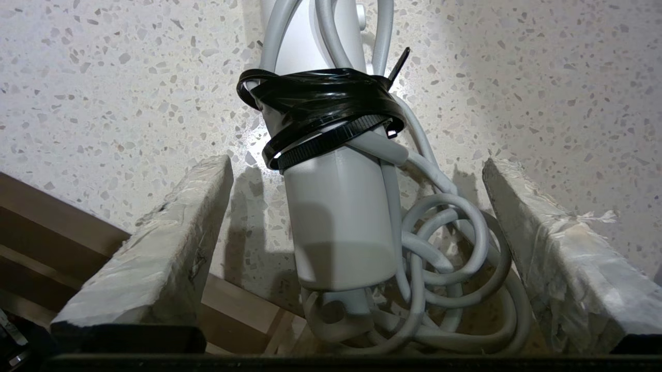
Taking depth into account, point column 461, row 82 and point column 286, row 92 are 10.1 cm apart.
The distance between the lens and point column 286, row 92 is 10.1 cm.
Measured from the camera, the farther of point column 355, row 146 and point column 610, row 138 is point column 610, row 138.
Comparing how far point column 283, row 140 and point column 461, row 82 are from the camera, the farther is point column 461, row 82.
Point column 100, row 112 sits 15.1 cm from the camera.
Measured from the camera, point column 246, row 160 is 15.5 cm away.
